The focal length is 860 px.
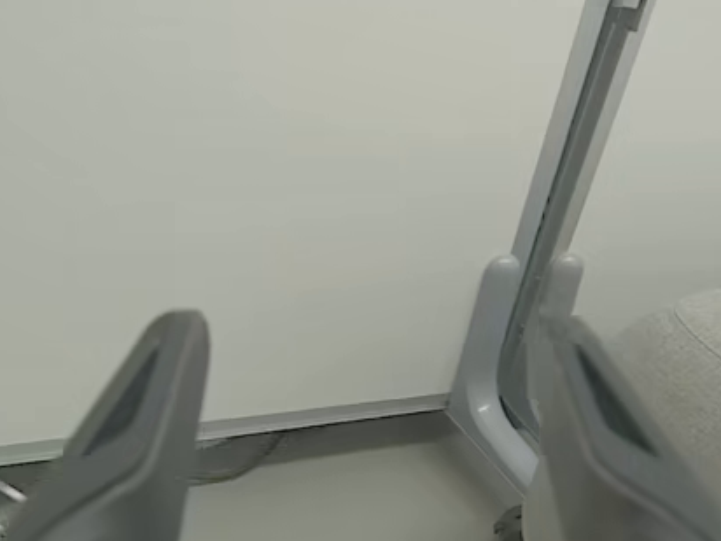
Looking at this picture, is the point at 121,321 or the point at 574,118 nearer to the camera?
the point at 121,321

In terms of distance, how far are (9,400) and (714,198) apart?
28.20 inches

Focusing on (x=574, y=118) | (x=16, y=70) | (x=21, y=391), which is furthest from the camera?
(x=574, y=118)

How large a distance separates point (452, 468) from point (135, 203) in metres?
0.455

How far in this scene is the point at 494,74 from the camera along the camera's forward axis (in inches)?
28.41

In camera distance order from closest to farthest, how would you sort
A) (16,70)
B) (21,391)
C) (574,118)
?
1. (16,70)
2. (21,391)
3. (574,118)

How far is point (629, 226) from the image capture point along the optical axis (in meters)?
0.877

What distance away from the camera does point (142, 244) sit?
669 millimetres

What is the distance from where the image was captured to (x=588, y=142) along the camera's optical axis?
2.623ft

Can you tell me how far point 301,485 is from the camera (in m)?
0.845

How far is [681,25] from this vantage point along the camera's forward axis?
774 mm

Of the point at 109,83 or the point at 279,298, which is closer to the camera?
the point at 109,83

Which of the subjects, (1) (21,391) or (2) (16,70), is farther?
(1) (21,391)

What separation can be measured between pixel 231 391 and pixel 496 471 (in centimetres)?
27.4

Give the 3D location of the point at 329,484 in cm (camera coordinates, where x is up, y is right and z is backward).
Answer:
(-21.2, -2.9, -85.2)

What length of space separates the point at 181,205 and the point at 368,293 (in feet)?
0.650

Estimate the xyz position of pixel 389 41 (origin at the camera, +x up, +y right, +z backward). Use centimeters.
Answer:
(18.0, 2.3, -66.9)

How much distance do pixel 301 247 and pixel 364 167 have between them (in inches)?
3.41

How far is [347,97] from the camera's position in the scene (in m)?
0.677

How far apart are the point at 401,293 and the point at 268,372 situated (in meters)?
0.142

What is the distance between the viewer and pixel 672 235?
0.906m

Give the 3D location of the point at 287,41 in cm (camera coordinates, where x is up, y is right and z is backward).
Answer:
(17.0, -5.3, -63.6)

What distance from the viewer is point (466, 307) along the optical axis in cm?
83.9
